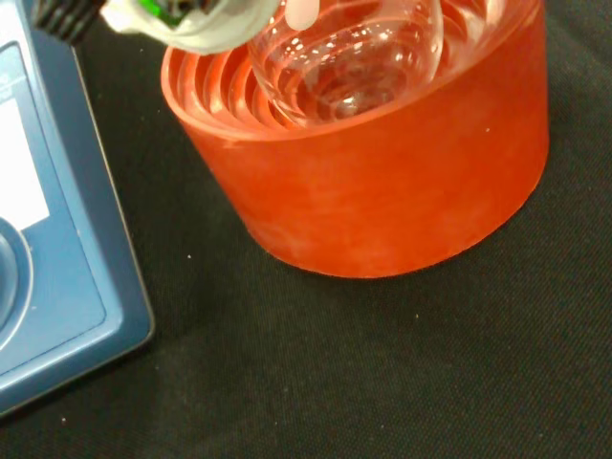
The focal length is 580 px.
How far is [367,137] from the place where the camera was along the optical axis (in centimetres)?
11.5

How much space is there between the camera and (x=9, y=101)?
0.523ft

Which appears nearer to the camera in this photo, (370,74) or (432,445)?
(432,445)

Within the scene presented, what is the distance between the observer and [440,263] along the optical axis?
146 mm

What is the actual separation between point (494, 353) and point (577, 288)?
0.024 m

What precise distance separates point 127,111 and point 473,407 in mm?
174

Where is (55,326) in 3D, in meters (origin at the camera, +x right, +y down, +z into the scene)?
(-0.058, 0.022, 0.134)

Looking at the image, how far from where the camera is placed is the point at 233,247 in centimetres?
17.1

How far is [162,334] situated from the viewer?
0.521 ft

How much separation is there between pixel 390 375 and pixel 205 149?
6.8cm

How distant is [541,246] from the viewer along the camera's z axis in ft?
0.464

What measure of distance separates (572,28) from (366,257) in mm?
107

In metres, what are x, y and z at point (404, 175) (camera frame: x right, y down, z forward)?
(0.020, -0.012, 0.123)

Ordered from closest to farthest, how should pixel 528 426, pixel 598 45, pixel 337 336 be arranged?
1. pixel 528 426
2. pixel 337 336
3. pixel 598 45

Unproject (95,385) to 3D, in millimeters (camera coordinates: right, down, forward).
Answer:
(-56, 41, 155)

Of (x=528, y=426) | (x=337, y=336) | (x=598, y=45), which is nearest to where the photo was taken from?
(x=528, y=426)

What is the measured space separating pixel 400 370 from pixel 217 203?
0.269ft

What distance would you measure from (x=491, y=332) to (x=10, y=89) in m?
0.140

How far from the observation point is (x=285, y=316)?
151mm

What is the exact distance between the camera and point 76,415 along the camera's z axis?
15.1 centimetres

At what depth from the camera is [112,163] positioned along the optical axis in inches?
8.41

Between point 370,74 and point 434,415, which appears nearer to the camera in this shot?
point 434,415

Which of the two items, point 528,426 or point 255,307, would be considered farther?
point 255,307
